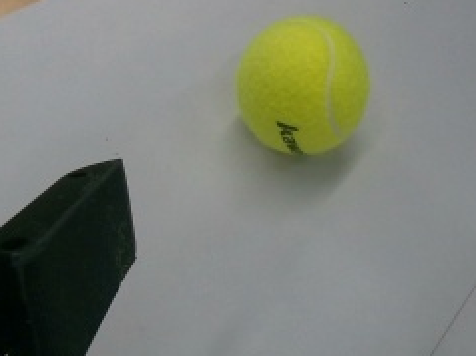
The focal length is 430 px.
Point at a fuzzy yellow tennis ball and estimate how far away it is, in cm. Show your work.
Pixel: (301, 76)
Opposite edges: (303, 16), (303, 154)
Size in the image = 154 - 16 = 138 px
Real size ≈ 6.2 cm
Distance = focal length · real size / size in the image = 430 · 6.2 / 138 = 19.3 cm
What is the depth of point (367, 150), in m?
0.25
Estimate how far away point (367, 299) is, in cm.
20.2
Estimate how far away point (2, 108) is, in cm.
22.2
